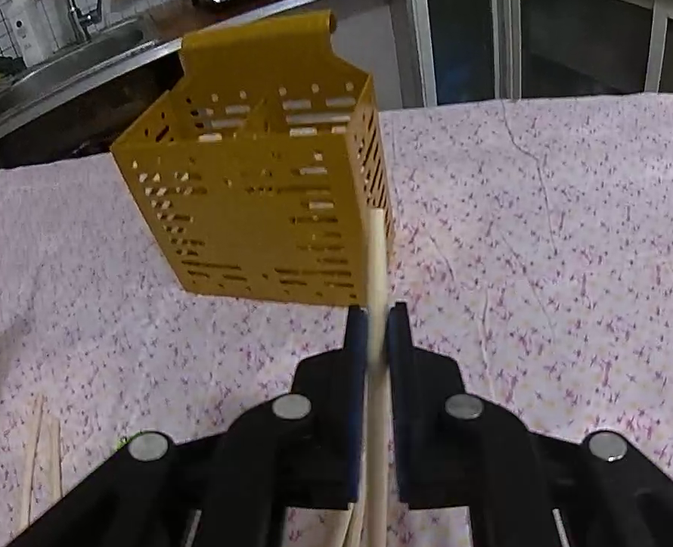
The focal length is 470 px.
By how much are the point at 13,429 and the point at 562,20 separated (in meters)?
1.38

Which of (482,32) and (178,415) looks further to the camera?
(482,32)

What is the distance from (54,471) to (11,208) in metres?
0.39

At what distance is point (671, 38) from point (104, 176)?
1102 mm

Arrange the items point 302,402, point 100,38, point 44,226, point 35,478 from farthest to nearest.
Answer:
point 100,38, point 44,226, point 35,478, point 302,402

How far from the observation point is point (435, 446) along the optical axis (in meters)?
0.07

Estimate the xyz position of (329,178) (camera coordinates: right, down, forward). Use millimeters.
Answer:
(-4, -48, 232)

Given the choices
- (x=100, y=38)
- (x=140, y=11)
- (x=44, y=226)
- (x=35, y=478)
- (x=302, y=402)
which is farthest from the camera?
(x=140, y=11)

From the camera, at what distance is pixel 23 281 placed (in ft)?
1.25

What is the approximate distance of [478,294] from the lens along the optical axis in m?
0.29

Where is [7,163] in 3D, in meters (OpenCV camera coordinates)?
(-0.775, -0.216, 0.865)

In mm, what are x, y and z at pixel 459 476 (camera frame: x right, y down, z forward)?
(19, 34, 69)

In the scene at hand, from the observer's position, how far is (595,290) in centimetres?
26.7

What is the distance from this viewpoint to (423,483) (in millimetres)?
68

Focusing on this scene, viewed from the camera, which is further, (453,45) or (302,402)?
(453,45)

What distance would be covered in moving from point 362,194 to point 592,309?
160mm

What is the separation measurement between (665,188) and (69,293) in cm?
51.0

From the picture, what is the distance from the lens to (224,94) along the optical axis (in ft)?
0.96

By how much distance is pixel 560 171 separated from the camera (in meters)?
0.35

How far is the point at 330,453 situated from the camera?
0.242 feet

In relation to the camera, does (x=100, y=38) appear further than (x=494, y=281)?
Yes

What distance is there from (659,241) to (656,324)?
0.242 ft

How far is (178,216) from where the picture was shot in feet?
0.93
